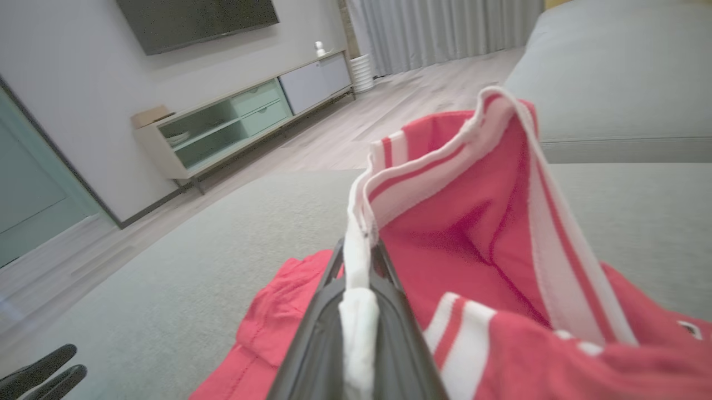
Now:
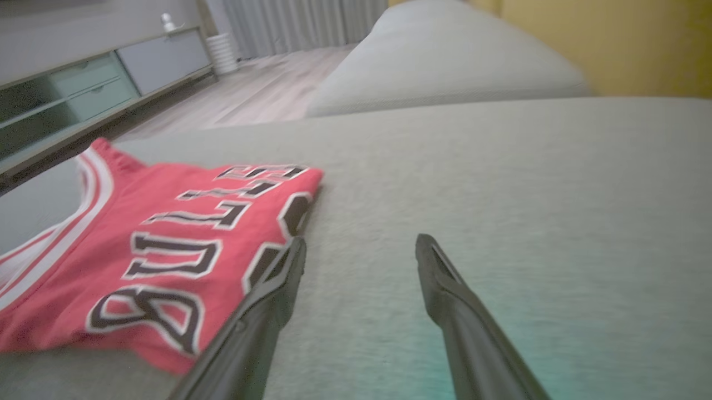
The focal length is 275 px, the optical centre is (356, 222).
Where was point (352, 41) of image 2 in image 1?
[495, 50]
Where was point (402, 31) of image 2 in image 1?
[592, 40]
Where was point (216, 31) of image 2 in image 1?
[358, 52]
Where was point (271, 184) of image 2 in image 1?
hidden
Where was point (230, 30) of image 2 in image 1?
[370, 50]
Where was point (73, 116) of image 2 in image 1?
[243, 132]
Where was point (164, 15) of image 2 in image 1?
[318, 43]
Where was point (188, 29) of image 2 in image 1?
[335, 53]
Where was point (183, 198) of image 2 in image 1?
hidden
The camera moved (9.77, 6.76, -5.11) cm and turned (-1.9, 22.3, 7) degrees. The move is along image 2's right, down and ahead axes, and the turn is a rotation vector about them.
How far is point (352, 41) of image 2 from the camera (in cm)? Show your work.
Match in image 1: (495, 50)
Lens distortion: small
Without the rotation = (495, 50) rotated by (1.9, -22.3, -7) degrees = (359, 46)
Shift in x = 359 - 352 = 7 px, too small to triangulate
Estimated depth ~ 317.4 cm
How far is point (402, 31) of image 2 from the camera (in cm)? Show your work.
Match in image 1: (592, 40)
Lens distortion: too large to triangulate
Estimated depth ~ 84.9 cm
